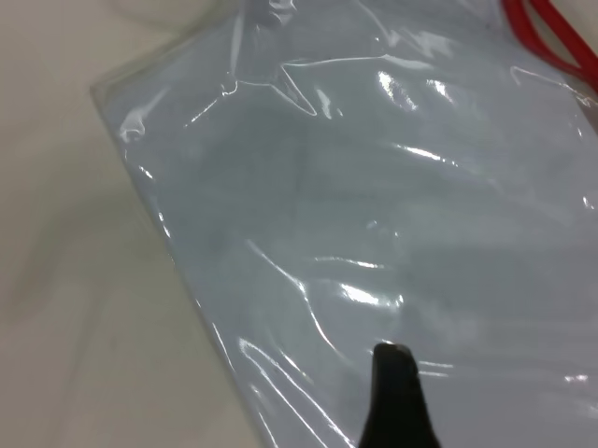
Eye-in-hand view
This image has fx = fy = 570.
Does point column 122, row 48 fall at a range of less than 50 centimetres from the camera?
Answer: Yes
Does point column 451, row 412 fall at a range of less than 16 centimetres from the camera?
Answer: No
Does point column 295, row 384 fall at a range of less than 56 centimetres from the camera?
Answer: Yes
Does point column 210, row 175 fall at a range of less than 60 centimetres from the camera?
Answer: Yes
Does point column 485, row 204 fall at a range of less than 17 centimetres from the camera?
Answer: No
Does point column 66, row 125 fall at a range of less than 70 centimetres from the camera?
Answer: Yes
